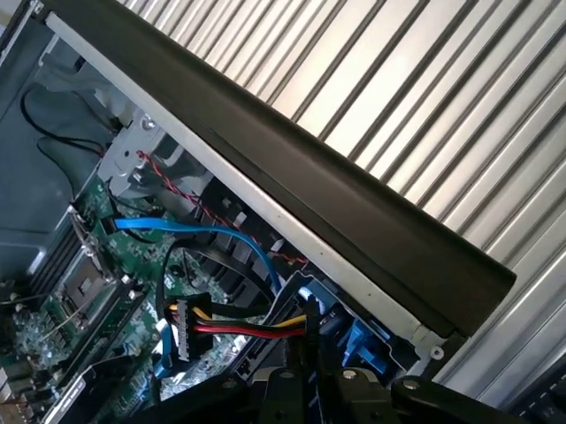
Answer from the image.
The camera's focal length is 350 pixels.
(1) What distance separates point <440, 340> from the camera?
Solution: Around 13.7 cm.
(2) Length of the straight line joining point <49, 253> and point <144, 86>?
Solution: About 35.3 cm.
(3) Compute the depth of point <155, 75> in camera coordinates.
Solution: Approximately 22.5 cm.
